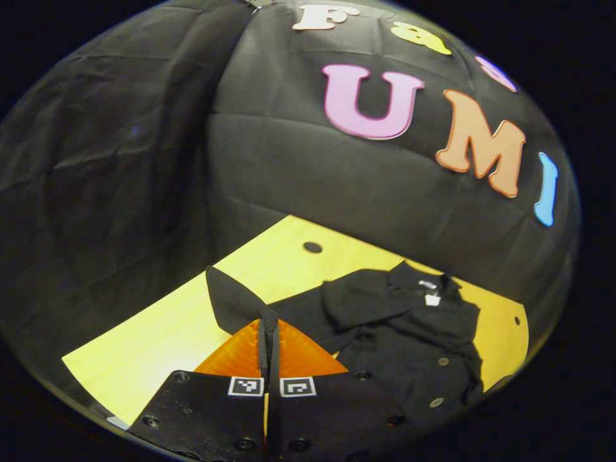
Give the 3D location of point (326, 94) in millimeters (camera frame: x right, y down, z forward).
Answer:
(84, -487, 508)

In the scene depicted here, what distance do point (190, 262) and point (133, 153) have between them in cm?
54.9

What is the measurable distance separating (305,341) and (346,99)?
0.67 m

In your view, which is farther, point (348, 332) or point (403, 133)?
point (403, 133)

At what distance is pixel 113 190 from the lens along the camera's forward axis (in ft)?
1.08

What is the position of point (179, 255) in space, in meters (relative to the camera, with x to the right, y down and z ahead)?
(-0.489, 0.106, 0.661)

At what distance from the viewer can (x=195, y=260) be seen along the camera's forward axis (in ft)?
2.49

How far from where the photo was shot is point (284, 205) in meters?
0.69

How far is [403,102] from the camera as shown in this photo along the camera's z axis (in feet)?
1.42

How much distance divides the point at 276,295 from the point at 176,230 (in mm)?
525

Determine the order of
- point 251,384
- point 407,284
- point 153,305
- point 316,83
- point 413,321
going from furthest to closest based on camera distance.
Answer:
point 316,83 → point 407,284 → point 413,321 → point 153,305 → point 251,384

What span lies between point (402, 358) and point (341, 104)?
0.72 meters

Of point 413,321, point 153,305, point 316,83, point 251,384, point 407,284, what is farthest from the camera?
point 316,83

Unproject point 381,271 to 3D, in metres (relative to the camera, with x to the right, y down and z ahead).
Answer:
(0.176, 0.106, 0.449)

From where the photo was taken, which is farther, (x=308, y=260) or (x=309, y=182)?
(x=309, y=182)

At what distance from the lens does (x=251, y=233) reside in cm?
77.4

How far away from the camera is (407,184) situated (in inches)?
21.22

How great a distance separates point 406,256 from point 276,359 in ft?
2.09

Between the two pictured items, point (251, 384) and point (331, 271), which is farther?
point (331, 271)

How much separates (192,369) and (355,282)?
340mm

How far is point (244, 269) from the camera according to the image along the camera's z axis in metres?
0.37

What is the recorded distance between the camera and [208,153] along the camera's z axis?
2.183 feet

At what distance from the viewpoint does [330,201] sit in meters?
0.64
